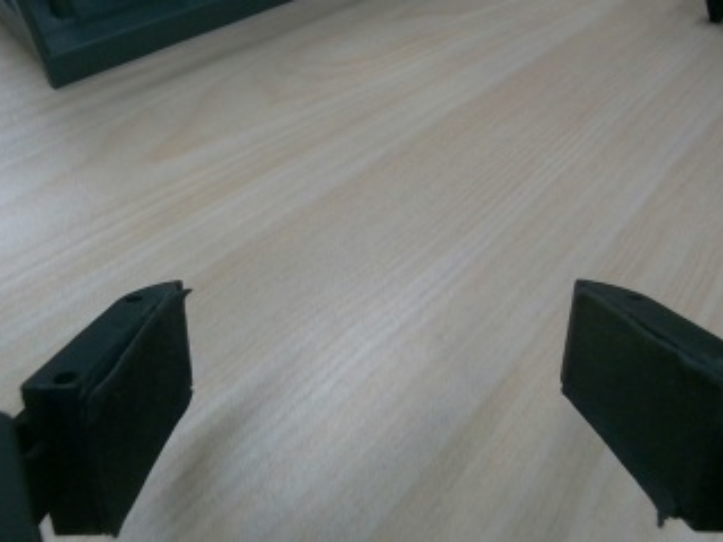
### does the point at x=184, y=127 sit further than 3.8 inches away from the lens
Yes

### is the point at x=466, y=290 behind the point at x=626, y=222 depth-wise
No

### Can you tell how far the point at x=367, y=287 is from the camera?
About 6 inches

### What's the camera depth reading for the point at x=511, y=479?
About 5 inches

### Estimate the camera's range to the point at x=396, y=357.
About 5 inches

